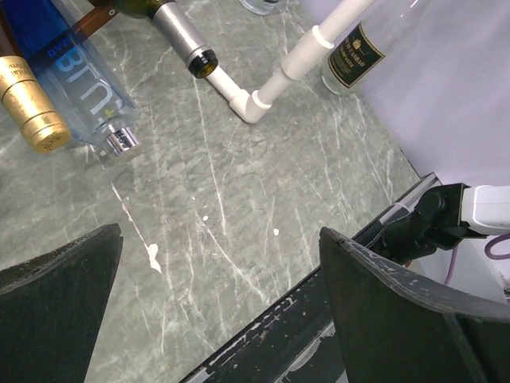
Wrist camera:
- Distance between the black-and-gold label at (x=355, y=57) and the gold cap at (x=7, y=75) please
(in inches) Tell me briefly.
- approx 20.8 inches
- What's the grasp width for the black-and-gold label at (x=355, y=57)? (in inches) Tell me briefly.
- About 3.2 inches across.
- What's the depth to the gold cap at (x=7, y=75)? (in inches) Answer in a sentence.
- Its depth is about 8.9 inches.
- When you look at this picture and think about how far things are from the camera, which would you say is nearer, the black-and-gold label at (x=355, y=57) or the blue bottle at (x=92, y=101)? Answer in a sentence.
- I'd say the blue bottle.
